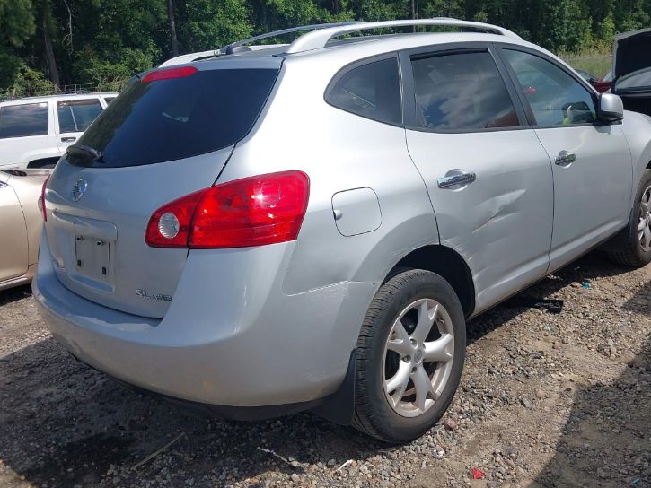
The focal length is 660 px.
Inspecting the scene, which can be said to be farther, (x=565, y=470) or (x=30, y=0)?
(x=30, y=0)

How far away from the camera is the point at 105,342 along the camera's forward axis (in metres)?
2.62

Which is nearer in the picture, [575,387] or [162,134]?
[162,134]

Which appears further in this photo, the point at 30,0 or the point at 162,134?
the point at 30,0

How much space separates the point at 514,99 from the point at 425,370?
1.67 meters

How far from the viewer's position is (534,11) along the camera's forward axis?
5456 cm

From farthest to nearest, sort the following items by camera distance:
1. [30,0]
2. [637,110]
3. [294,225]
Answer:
1. [30,0]
2. [637,110]
3. [294,225]

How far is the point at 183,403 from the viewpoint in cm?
256

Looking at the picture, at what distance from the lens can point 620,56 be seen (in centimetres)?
847

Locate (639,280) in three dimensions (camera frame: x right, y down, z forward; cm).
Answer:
(234, 27, 486)

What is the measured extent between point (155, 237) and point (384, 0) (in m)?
51.8

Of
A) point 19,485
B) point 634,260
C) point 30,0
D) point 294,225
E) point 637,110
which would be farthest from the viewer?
point 30,0

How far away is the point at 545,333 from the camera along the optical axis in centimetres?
404

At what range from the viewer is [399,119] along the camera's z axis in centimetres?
298

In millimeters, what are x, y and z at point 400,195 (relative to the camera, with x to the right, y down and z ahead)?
(318, -206, 2756)

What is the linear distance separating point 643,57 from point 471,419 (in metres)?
7.02

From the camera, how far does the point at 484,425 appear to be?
10.2ft

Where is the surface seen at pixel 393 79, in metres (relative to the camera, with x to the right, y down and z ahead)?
(0.32, -0.77, 3.07)

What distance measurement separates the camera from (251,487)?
2762 mm

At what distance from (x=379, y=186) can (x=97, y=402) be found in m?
2.04

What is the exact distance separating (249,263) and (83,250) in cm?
93

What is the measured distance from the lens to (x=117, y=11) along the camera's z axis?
3715cm

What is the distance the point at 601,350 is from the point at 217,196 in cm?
255
